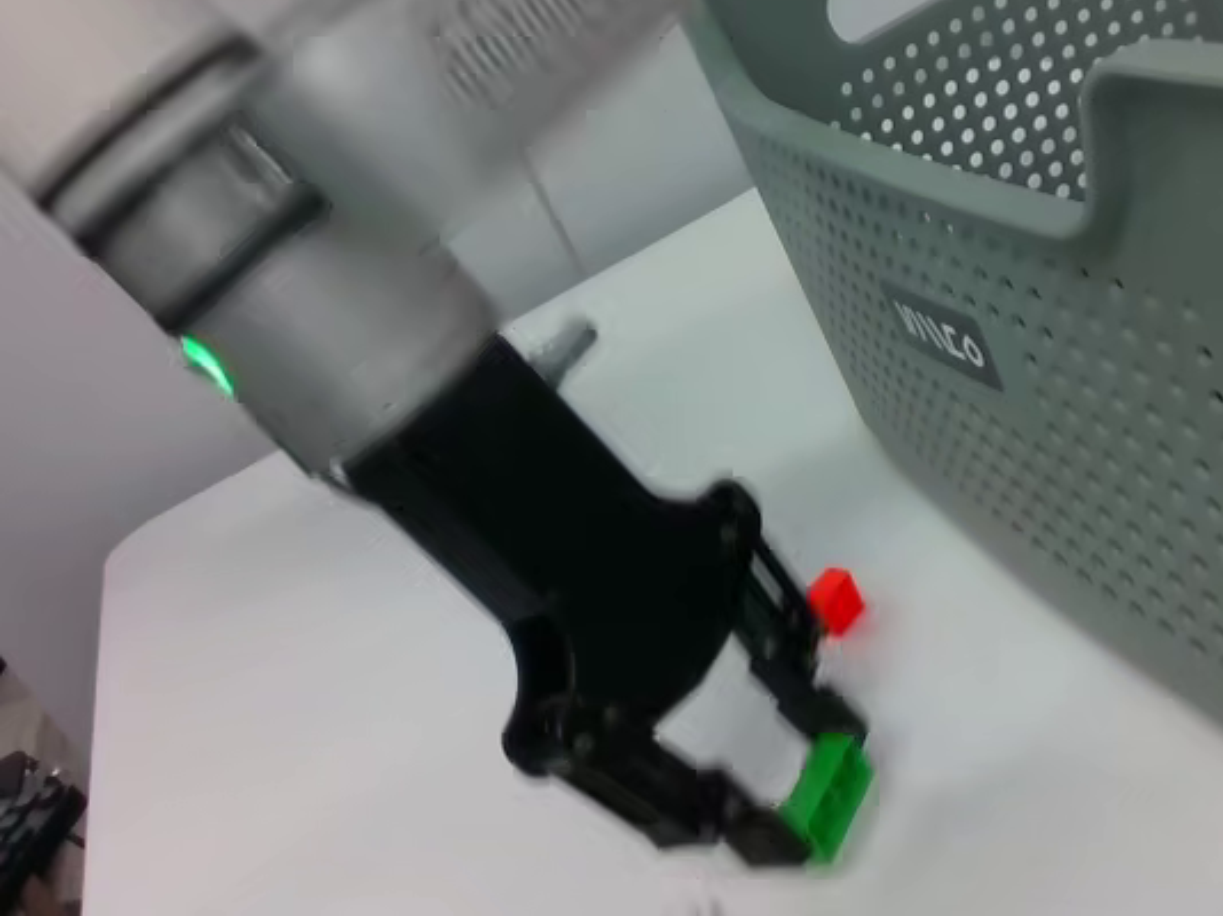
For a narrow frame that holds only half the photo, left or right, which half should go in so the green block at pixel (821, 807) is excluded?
left
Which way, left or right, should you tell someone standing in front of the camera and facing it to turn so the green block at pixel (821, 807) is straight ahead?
left
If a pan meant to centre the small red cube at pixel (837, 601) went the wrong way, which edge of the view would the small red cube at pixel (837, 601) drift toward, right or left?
right
